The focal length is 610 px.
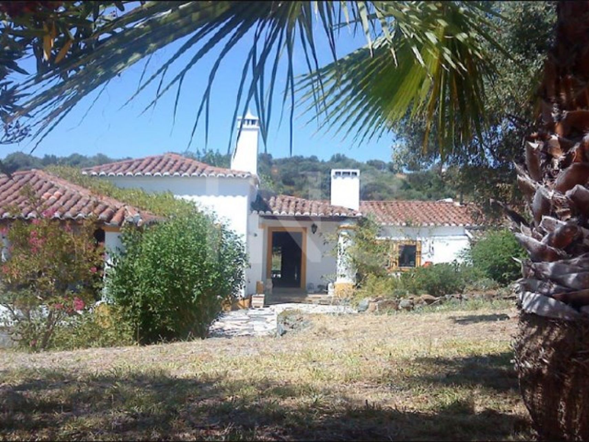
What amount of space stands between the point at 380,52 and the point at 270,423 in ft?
9.70

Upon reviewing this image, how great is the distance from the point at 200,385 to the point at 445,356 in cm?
292

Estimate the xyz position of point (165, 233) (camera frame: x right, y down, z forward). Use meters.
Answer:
(-2.20, 0.21, 10.47)

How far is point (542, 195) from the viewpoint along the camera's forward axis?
3.50 metres

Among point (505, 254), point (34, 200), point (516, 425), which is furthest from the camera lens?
point (505, 254)

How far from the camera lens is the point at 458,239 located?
2052cm

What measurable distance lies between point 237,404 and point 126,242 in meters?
6.57

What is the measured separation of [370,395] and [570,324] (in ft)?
6.61

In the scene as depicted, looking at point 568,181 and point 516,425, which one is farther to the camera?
point 516,425

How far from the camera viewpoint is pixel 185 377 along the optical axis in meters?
5.70

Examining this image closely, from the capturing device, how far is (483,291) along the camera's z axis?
15954 millimetres

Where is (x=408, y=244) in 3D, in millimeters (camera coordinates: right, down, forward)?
(3395, 713, 18295)

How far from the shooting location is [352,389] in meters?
5.14

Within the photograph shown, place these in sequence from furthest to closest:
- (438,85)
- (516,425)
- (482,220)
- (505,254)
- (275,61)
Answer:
1. (505,254)
2. (482,220)
3. (438,85)
4. (516,425)
5. (275,61)

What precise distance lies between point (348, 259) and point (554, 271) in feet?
44.3

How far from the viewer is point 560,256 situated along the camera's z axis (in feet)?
11.1

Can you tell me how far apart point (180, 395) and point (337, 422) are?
1.40 metres

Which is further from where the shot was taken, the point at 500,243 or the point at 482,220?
the point at 500,243

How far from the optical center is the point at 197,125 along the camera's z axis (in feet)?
11.2

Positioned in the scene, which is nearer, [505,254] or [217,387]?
[217,387]

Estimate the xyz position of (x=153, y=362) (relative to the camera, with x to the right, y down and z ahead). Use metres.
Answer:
(-1.54, 1.55, 6.70)

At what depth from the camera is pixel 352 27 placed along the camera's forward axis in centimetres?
374

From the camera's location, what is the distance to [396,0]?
11.4 ft
